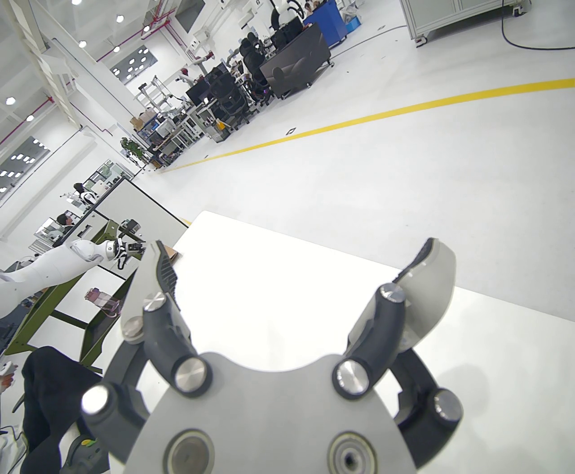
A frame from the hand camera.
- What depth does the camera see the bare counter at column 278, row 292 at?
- It's about 393 mm away.
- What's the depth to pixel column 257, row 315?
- Depth: 390 mm.
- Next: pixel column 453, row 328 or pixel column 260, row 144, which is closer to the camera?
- Going with pixel column 453, row 328.
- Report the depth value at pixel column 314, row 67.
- Roughly 2976 mm from the viewpoint.
